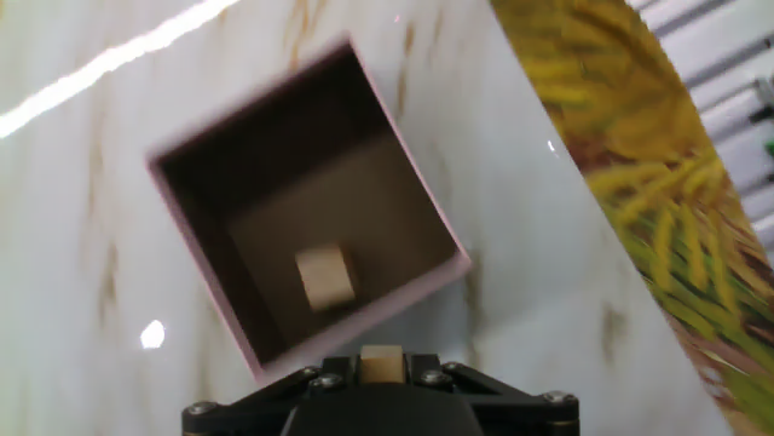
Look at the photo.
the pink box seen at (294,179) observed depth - 39 centimetres.
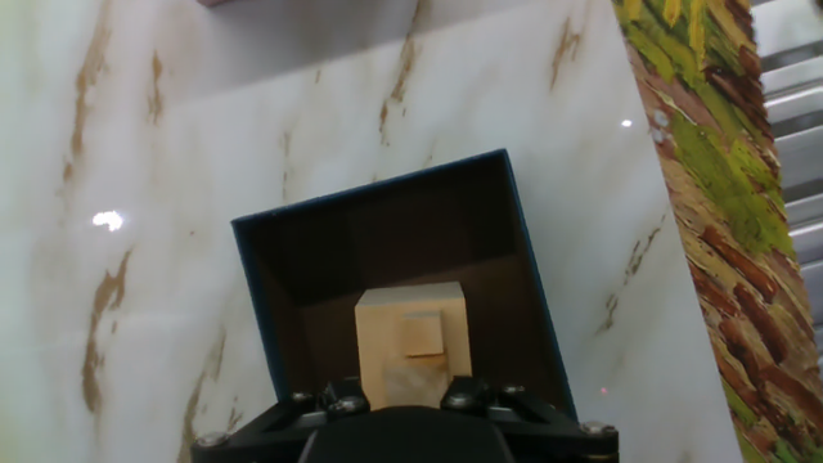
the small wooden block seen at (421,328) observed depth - 29 centimetres.
